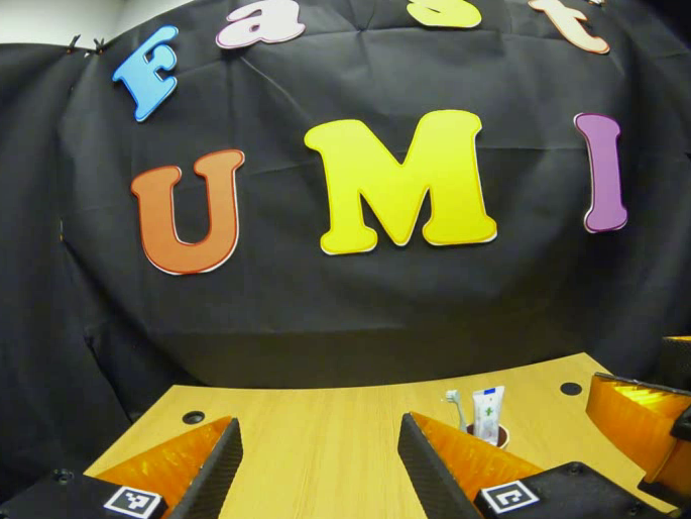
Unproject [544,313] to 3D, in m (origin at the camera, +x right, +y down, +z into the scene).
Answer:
(0.428, 0.118, 0.588)

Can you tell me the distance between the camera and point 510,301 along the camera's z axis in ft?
1.894

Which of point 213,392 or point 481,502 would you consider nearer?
point 481,502

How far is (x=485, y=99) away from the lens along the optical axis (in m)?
0.509

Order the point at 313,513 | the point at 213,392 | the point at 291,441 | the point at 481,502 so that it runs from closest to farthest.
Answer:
the point at 481,502, the point at 313,513, the point at 291,441, the point at 213,392

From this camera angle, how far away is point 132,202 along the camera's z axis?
1.772ft

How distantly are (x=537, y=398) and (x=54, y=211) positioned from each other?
1.140m

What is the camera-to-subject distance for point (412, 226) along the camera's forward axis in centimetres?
56.1

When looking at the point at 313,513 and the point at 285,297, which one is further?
the point at 285,297

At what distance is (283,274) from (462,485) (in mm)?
526

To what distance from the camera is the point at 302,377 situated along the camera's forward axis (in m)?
0.619

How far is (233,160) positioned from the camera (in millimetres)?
546

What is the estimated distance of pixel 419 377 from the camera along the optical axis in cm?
62.0

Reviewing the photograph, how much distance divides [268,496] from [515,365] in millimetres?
577

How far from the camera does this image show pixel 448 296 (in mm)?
577

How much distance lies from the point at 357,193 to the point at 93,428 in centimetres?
94.3

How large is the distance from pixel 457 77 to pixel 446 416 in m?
0.731

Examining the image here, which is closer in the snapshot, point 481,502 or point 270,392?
point 481,502

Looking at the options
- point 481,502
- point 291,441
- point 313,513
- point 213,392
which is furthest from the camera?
point 213,392

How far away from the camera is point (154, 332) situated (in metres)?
0.574

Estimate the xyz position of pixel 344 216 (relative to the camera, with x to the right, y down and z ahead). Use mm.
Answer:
(-1, -85, 558)

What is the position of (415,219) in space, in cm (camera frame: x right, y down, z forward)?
(12.3, -8.1, 56.0)

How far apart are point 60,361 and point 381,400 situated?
0.780 m
